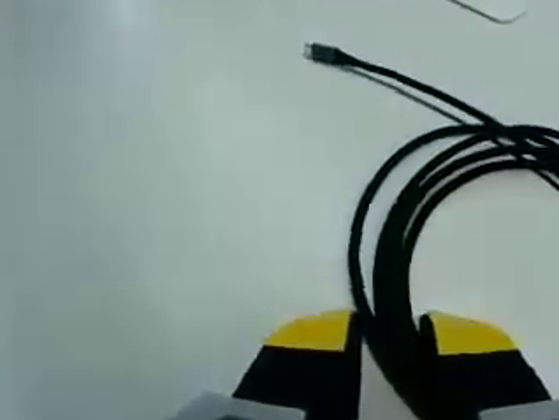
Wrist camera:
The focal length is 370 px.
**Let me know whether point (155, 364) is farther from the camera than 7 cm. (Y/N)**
Y

